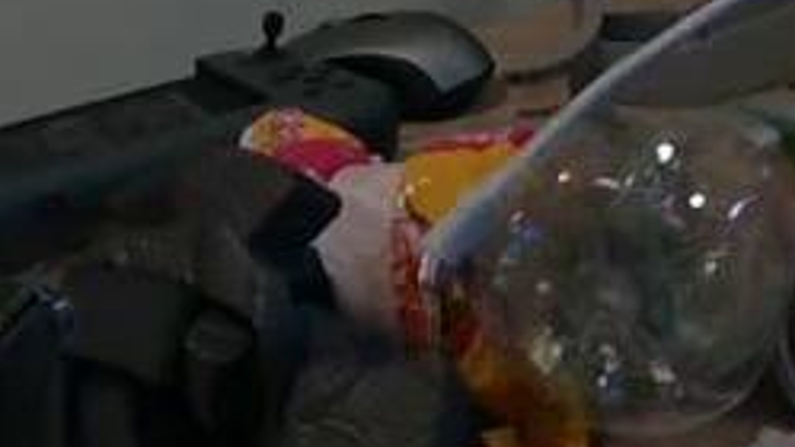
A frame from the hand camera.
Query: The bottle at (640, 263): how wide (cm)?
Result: About 5.9 centimeters.
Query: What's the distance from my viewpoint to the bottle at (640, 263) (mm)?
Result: Its depth is about 267 millimeters.
